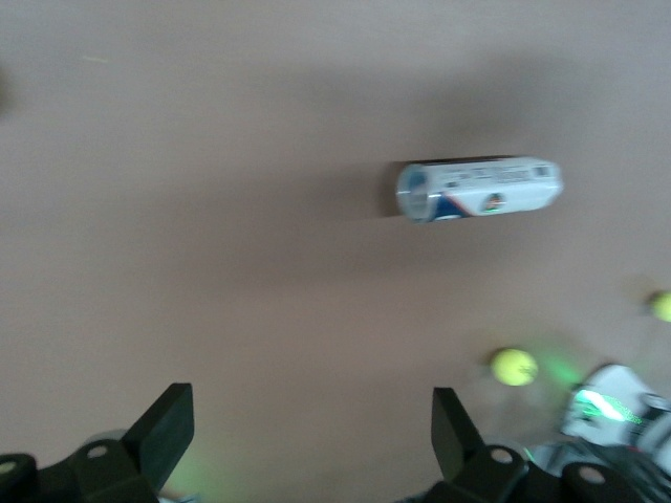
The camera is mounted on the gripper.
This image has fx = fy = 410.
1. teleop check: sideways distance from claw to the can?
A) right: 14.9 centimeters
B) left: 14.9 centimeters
A
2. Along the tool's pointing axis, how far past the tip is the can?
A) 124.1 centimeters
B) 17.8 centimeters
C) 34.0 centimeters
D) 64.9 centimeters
C
